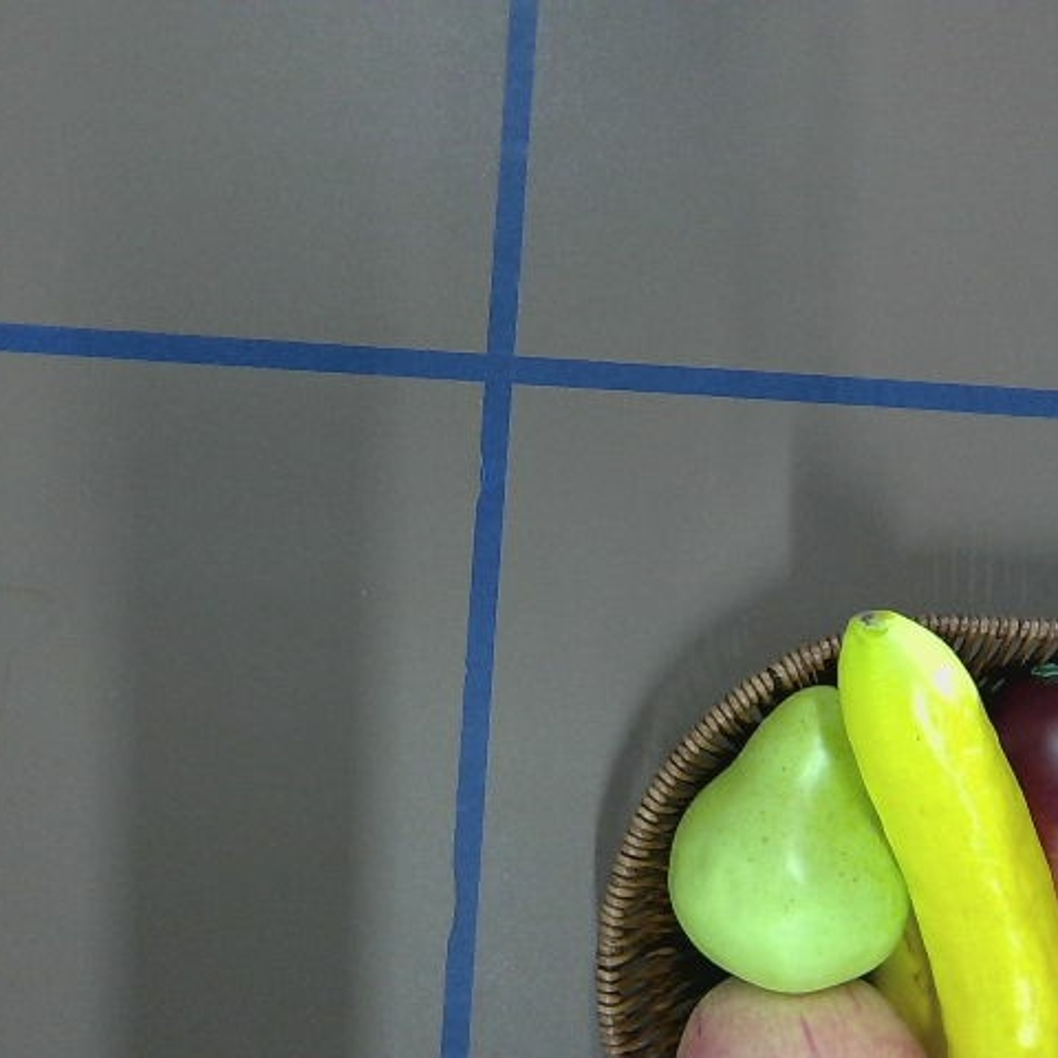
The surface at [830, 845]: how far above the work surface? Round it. 0.07 metres
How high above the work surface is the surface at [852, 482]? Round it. 0.00 metres
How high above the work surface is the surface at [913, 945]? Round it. 0.05 metres
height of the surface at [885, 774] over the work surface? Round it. 0.08 metres
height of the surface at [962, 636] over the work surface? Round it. 0.04 metres
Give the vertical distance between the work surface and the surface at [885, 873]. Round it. 0.07 metres
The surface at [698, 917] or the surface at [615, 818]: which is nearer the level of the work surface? the surface at [615, 818]
